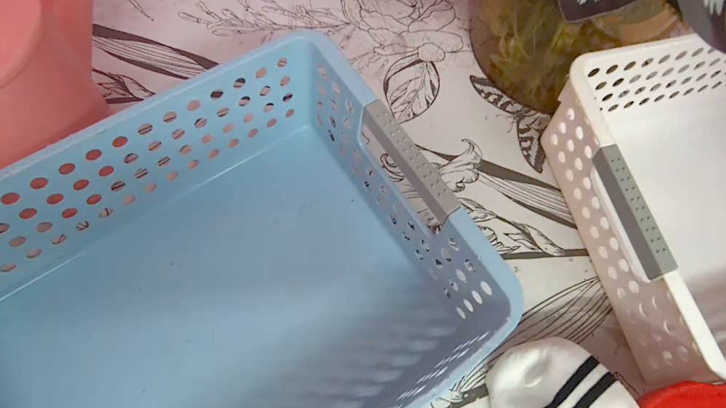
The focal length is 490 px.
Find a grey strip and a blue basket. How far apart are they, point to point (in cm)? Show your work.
Grey strip: at (631, 207), depth ~ 28.9 cm
Blue basket: at (175, 311), depth ~ 31.4 cm
Difference in the image plane ~ 28.7 cm
Depth difference = 31.4 - 28.9 = 2.5 cm
Straight-line distance = sqrt(difference in the image plane**2 + depth difference**2) = sqrt(28.7**2 + 2.5**2) = 28.8 cm
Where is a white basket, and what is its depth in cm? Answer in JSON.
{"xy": [679, 126], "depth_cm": 42.0}
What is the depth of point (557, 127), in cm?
35.5
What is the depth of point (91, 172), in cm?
27.9
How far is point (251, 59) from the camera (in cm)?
29.0
